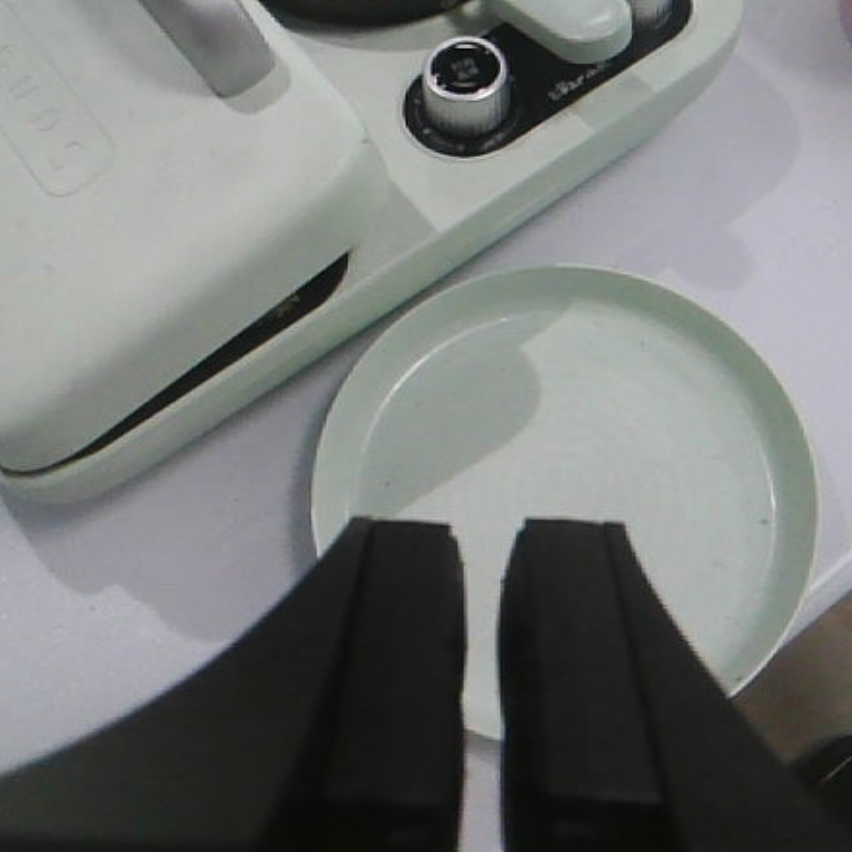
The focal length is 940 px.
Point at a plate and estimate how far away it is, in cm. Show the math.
Pixel: (572, 393)
Edge pixels: (315, 539), (809, 447)
Apparent size = sqrt((809 - 315)^2 + (539 - 447)^2) = 502 px
Real size: about 18.5 cm
Distance = focal length * real size / apparent size = 940 * 18.5 / 502 = 34.6 cm
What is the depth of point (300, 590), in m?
0.095
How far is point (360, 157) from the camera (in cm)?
30.2
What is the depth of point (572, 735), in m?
0.076
